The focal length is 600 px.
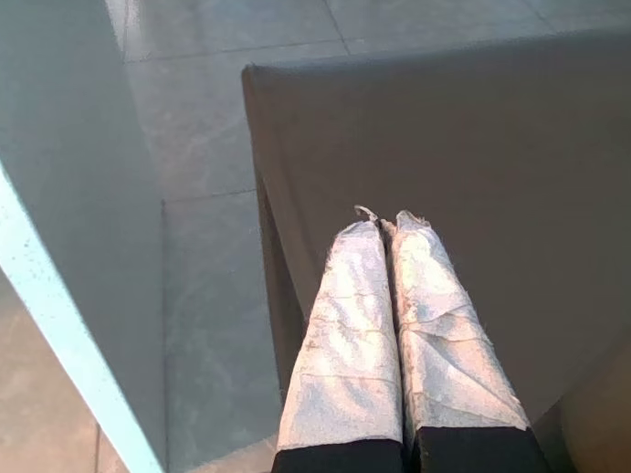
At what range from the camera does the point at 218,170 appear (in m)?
1.272

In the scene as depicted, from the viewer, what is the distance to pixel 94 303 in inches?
23.51

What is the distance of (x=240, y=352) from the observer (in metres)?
0.947

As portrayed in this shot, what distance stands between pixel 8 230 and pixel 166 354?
520mm

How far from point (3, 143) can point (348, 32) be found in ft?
4.685

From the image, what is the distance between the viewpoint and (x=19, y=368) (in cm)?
93.4

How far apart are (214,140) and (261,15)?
0.634m

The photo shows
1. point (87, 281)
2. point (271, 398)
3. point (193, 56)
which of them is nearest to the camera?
point (87, 281)

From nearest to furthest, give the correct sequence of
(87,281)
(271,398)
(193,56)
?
(87,281)
(271,398)
(193,56)

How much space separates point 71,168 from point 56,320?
0.157 meters

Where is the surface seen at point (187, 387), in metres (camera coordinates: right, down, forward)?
(-0.196, 0.234, 0.906)

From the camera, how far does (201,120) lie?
4.606 ft

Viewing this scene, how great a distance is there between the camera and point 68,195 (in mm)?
577

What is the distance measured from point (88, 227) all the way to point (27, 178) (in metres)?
0.149

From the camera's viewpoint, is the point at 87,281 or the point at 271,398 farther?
the point at 271,398

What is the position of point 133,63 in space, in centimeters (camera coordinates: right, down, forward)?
(-47.5, -45.3, 159.4)

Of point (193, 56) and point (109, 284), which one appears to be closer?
point (109, 284)

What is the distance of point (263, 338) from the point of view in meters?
0.969

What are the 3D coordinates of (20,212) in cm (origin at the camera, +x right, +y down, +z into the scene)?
(-22.5, -1.8, 45.9)

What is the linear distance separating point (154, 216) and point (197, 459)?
17.42 inches

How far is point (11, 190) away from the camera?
1.456ft

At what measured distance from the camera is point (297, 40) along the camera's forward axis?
1683mm
